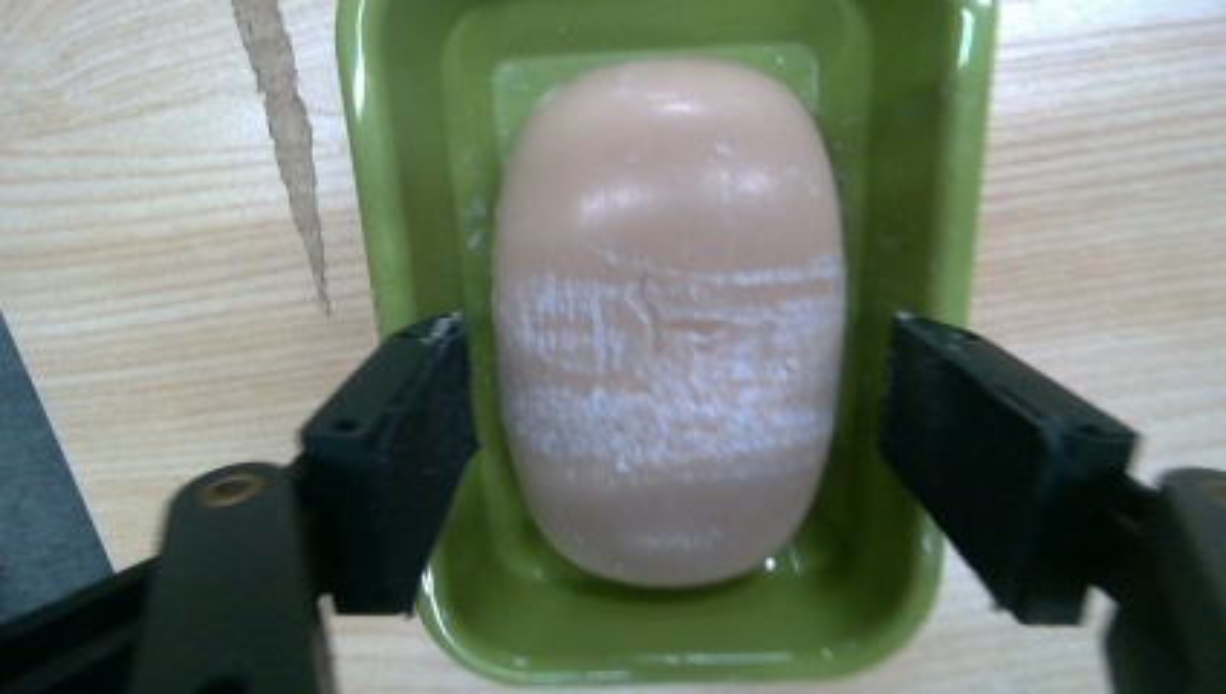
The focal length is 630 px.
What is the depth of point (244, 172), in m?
0.13
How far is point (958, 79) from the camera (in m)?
0.09
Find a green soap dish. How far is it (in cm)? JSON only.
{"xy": [452, 65], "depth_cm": 10.7}
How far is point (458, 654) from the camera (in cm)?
11.1
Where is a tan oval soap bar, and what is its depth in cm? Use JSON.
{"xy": [669, 238], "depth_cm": 7.0}
